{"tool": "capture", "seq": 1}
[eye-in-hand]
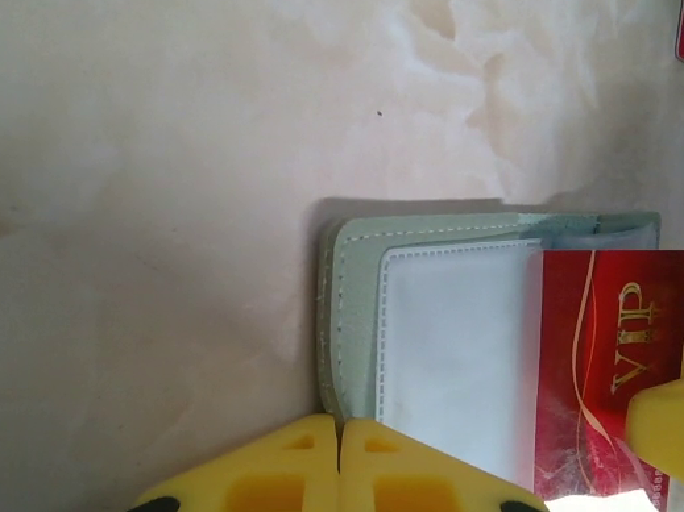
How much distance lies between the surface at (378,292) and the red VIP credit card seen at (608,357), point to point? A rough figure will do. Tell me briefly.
Around 7 centimetres.
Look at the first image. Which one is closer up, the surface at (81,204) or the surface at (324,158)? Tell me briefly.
The surface at (81,204), I think.
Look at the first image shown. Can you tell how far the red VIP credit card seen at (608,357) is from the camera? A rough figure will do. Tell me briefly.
Depth: 13 centimetres.
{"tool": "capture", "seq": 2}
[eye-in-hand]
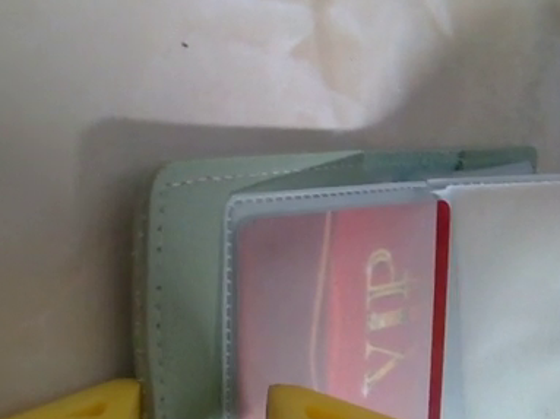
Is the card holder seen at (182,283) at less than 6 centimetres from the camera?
No.
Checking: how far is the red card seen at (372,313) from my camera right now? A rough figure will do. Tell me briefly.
12 centimetres, roughly.
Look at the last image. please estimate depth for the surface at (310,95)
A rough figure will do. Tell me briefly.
12 centimetres, roughly.
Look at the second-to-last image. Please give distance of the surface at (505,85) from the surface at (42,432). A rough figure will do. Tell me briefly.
About 11 centimetres apart.
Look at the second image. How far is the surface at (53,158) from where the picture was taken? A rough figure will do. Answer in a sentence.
Its depth is about 8 centimetres.
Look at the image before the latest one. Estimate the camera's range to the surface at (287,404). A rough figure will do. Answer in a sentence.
It's 9 centimetres away.
